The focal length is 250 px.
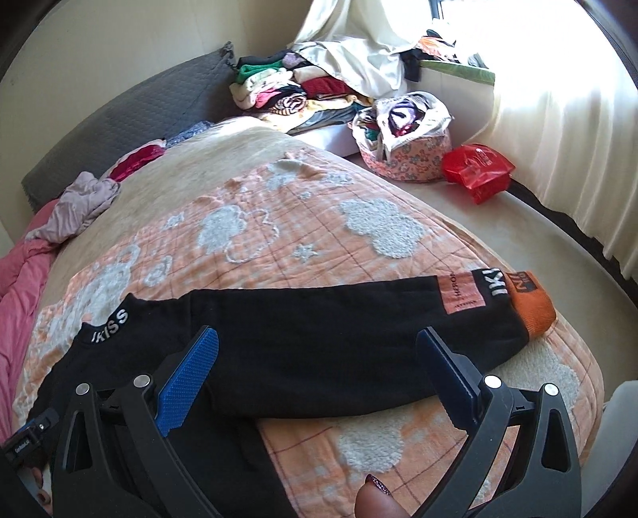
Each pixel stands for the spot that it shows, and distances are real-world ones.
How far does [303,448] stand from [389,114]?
1.391 meters

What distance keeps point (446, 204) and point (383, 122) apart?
0.539 m

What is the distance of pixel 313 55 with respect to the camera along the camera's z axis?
117.2 cm

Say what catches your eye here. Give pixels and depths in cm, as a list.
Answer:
- red bag (479, 171): 95.9 cm
- floral basket (403, 140): 107.0 cm

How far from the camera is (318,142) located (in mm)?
1380

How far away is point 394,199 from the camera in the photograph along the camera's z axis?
13.92 inches

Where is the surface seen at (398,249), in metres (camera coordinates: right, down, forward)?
(0.095, -0.014, 0.275)

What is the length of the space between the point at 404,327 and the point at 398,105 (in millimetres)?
1324

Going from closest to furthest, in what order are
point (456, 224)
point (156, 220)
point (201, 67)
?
point (456, 224) → point (156, 220) → point (201, 67)

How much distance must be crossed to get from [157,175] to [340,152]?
43.48 inches

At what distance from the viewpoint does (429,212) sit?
31.8 cm

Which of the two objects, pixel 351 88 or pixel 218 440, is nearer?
pixel 218 440

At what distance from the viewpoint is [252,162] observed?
0.602 metres

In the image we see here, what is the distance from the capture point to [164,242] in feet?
1.342

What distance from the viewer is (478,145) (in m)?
0.980

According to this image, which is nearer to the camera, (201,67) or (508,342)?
(508,342)

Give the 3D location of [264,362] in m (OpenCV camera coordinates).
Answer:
(-0.046, 0.089, 0.200)

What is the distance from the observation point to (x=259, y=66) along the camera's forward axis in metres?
1.186
